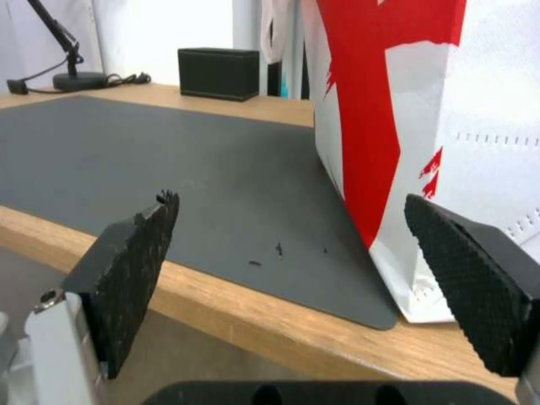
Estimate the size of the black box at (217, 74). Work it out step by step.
True size ≈ 22.5 cm
Opposite edges: (180, 74), (259, 74)
Size in the image = 259 − 180 = 79 px
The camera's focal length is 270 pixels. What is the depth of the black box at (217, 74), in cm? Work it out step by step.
Distance from the camera = focal length × true size ÷ size in the image = 270 × 22.5 ÷ 79 = 76.9 cm
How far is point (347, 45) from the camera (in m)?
0.207
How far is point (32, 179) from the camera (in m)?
0.373
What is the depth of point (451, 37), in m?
0.140
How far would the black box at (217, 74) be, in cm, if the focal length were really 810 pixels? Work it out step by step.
Distance from the camera = focal length × true size ÷ size in the image = 810 × 22.5 ÷ 79 = 230.7 cm
